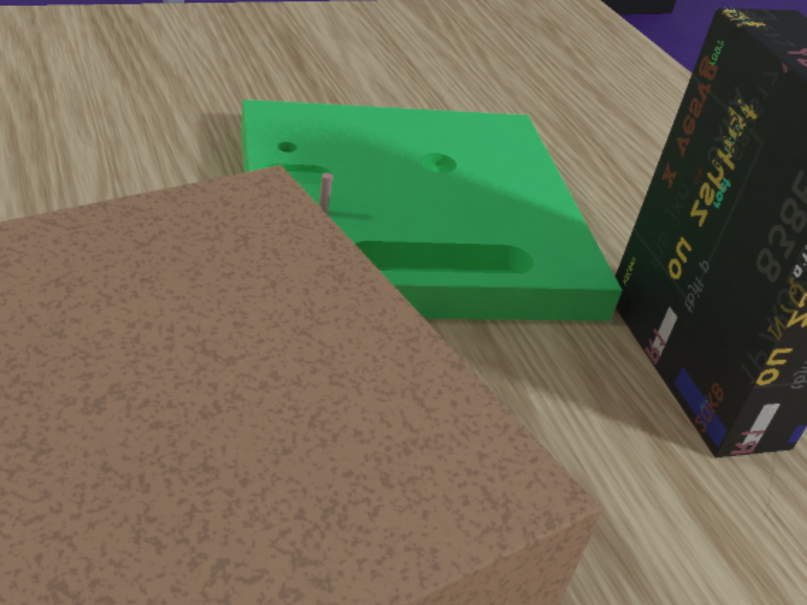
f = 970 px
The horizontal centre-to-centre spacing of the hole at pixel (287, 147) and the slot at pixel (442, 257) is 11.7 centimeters.
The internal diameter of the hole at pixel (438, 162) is 2.1 centimeters.
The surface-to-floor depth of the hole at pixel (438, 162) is 0.7 centimeters.
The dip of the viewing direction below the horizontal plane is 38 degrees.
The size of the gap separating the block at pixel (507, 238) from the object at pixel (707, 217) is 0.5 centimeters.
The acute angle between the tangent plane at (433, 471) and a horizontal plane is 0 degrees.
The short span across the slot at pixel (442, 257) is 2.3 centimeters.
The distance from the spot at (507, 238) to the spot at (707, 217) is 10.5 centimeters.
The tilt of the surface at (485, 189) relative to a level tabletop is 0 degrees.
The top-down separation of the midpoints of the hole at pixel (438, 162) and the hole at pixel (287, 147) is 8.3 centimeters.
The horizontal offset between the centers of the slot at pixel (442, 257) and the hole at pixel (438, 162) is 8.8 centimeters.
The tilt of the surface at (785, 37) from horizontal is 0 degrees.
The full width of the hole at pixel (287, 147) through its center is 1.1 centimeters.
